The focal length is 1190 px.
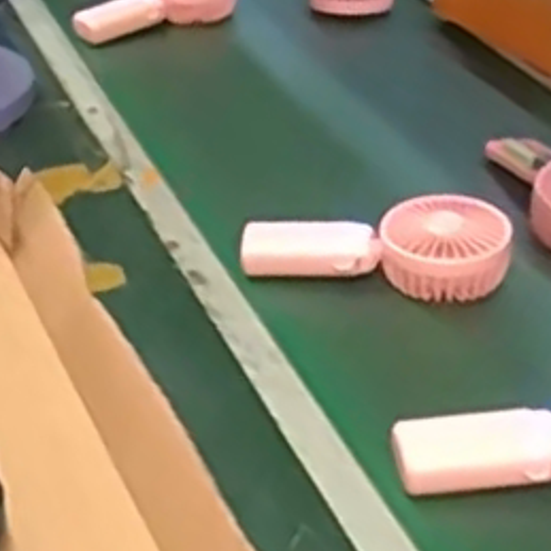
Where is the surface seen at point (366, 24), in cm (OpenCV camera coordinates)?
(9.7, -26.8, 127.2)

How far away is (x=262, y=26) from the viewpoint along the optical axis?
1254mm

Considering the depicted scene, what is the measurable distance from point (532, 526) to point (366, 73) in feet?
2.273

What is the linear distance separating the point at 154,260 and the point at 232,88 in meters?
0.442

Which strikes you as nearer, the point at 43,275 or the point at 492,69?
the point at 43,275

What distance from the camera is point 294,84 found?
124.1 centimetres

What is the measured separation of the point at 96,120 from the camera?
1022 mm

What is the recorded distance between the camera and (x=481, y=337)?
80.4 centimetres

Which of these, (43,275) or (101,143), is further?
(101,143)

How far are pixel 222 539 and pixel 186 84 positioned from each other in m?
0.748

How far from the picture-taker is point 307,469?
2.186 feet

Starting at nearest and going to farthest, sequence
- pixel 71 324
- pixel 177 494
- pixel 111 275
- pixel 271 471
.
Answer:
1. pixel 177 494
2. pixel 271 471
3. pixel 71 324
4. pixel 111 275

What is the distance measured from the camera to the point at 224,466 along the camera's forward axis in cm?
65.0

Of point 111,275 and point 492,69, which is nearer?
point 111,275

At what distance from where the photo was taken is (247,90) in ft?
4.060

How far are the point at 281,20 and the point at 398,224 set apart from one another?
1.620 ft

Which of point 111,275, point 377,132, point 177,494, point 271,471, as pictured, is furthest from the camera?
point 377,132

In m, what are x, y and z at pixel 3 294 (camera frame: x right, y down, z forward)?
(-0.178, 0.013, 0.770)

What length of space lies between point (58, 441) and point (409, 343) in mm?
255

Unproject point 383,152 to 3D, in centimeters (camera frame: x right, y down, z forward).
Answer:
(11.2, -12.8, 123.6)

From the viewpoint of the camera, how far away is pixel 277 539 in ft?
2.007

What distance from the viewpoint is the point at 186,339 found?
29.93 inches

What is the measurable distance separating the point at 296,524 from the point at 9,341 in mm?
224
